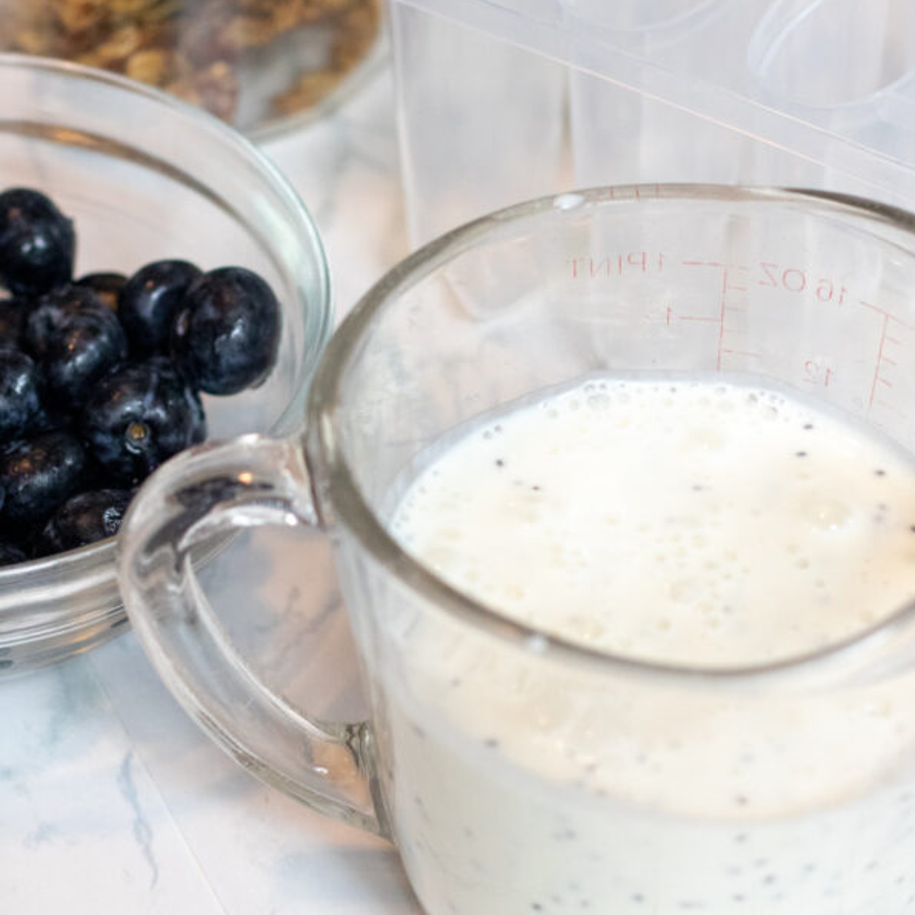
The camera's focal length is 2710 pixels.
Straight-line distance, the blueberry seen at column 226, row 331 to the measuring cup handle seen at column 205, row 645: 3.0 inches.
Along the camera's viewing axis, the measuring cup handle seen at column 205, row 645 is 13.8 inches out.
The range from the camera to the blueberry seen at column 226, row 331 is 16.3 inches.
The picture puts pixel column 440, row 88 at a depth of 17.8 inches.
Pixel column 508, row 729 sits 12.4 inches from the camera.
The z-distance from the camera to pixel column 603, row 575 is 13.2 inches.
